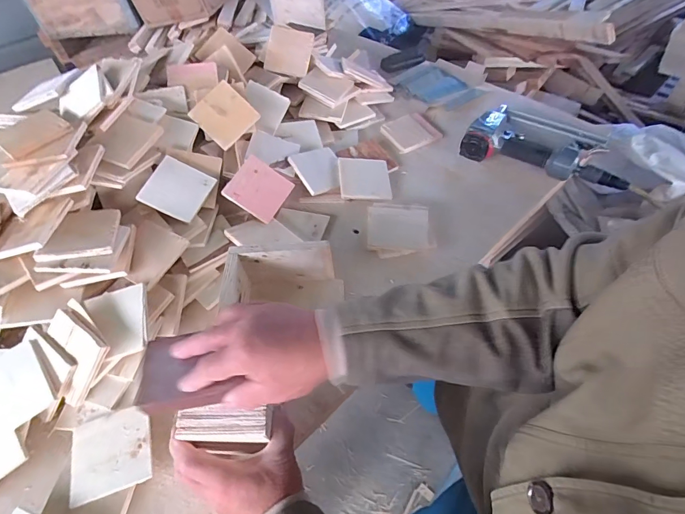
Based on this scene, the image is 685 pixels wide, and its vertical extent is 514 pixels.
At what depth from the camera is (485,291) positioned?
36.6cm

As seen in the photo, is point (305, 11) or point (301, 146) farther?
point (305, 11)

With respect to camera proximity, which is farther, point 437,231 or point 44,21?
point 44,21

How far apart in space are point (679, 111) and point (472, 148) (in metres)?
1.45

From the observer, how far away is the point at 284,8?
42.29 inches

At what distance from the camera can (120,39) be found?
5.251 feet

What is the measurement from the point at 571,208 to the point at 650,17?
146.7 cm

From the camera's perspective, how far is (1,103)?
187.8 cm

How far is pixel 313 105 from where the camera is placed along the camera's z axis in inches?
32.34

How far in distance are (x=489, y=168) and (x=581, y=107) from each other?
35.47 inches

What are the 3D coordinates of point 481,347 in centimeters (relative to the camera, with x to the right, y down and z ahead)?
(12.4, 8.1, 34.9)

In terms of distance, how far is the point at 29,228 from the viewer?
1.717ft

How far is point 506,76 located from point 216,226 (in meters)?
1.11

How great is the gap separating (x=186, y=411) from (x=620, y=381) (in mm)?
386

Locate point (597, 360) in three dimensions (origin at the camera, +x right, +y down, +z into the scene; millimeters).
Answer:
(194, 79, 299)

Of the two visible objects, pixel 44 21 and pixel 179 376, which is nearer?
pixel 179 376

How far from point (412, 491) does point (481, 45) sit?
4.266 ft

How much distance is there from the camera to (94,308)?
529mm

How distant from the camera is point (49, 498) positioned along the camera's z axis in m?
0.44

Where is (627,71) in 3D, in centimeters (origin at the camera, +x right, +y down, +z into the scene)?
(129.9, -85.1, 179.8)

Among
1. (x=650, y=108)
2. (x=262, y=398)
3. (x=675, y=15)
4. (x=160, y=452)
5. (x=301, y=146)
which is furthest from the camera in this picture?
(x=675, y=15)

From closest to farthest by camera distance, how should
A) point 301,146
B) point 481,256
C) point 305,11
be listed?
1. point 481,256
2. point 301,146
3. point 305,11

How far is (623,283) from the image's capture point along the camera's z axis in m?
0.26
